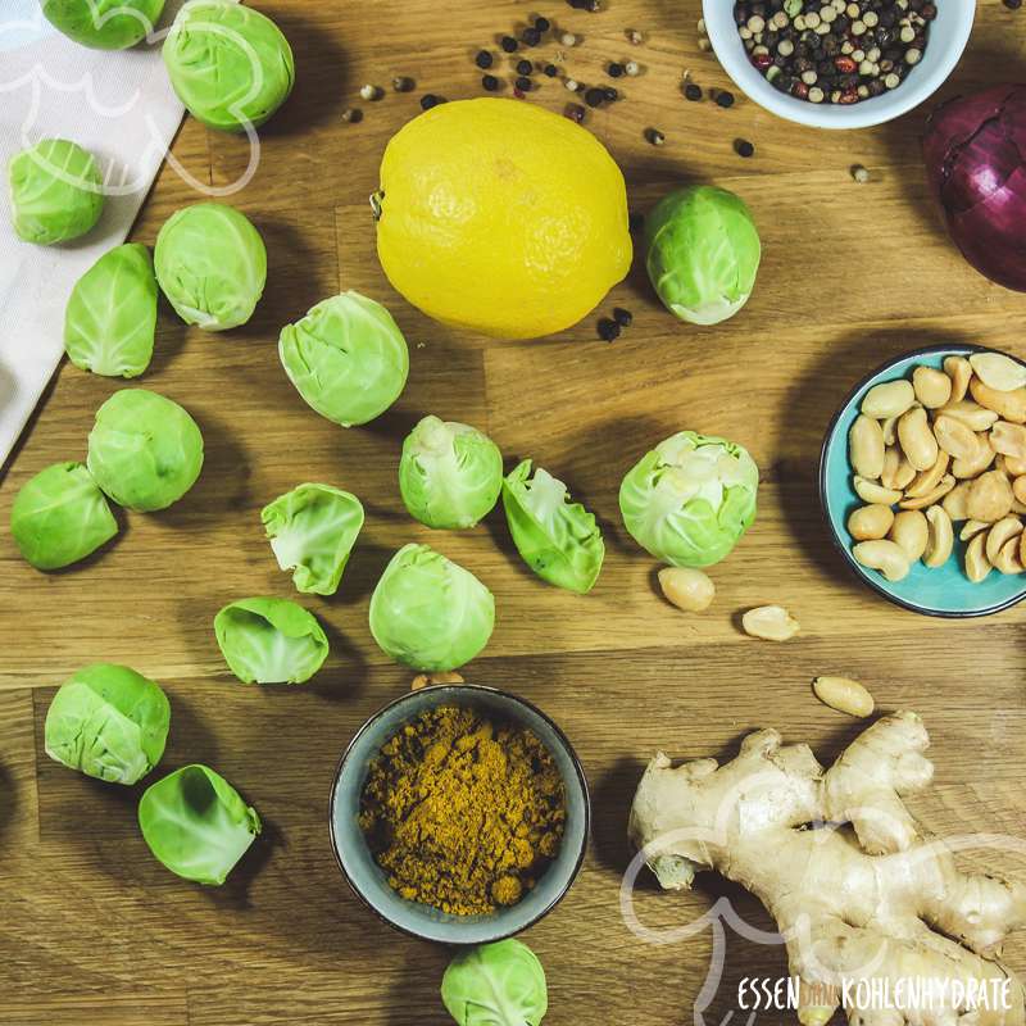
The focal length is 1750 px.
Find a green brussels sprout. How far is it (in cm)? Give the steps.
Pixel: (690, 499)
Edges: (631, 536), (750, 458)
Size in pixels = sqrt((750 - 631)**2 + (536 - 458)**2) = 142 px
Physical size ~ 4.4 cm
Distance from the camera = focal length * physical size / size in pixels = 1750 * 4.4 / 142 = 54.2 cm
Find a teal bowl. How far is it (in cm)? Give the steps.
Pixel: (373, 874)
Edges: (337, 771), (579, 871)
Size in pixels = sqrt((579 - 337)**2 + (871 - 771)**2) = 262 px
Physical size ~ 7.9 cm
Distance from the camera = focal length * physical size / size in pixels = 1750 * 7.9 / 262 = 52.8 cm
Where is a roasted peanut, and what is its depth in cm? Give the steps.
Pixel: (915, 439)
Edges: (903, 413), (929, 468)
Size in pixels = sqrt((929 - 903)**2 + (468 - 413)**2) = 61 px
Physical size ~ 1.9 cm
Distance from the camera = focal length * physical size / size in pixels = 1750 * 1.9 / 61 = 54.5 cm
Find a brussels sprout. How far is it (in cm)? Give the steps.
Pixel: (702, 253)
Edges: (694, 186), (711, 323)
Size in pixels = sqrt((711 - 694)**2 + (323 - 186)**2) = 138 px
Physical size ~ 4.3 cm
Distance from the camera = focal length * physical size / size in pixels = 1750 * 4.3 / 138 = 54.5 cm
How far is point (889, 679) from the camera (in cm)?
57.1
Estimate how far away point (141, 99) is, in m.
0.57
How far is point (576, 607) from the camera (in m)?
0.57
